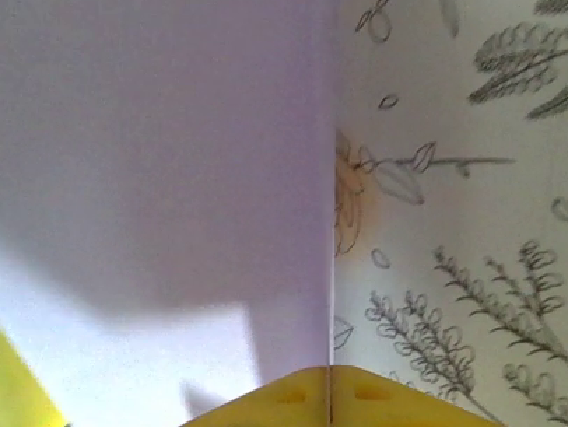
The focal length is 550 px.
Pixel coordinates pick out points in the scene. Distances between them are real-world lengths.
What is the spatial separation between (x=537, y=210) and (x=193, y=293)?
0.069m

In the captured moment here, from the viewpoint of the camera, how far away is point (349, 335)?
116mm

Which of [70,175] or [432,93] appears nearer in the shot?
[432,93]

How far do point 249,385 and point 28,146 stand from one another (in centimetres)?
6.7

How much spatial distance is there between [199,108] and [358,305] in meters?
0.051

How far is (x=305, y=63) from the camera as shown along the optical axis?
10.4 cm

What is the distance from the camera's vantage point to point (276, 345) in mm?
117

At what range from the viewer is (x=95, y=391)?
123mm

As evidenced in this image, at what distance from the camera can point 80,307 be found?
11.7 cm

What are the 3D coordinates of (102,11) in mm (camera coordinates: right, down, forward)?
(-34, -38, 103)

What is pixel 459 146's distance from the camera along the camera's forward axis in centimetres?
8.7

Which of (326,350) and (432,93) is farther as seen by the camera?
(326,350)

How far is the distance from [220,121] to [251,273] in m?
0.031

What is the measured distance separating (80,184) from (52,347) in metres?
0.037

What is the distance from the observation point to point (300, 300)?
0.114 metres

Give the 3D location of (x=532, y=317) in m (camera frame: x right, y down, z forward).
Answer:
(0.039, 0.016, 0.083)

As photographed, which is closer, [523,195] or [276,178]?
[523,195]

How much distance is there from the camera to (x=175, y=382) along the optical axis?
121 mm

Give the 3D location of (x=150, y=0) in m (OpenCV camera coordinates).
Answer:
(-0.025, -0.040, 0.102)

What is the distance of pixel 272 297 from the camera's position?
11.5 centimetres

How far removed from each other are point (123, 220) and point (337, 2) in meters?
0.060
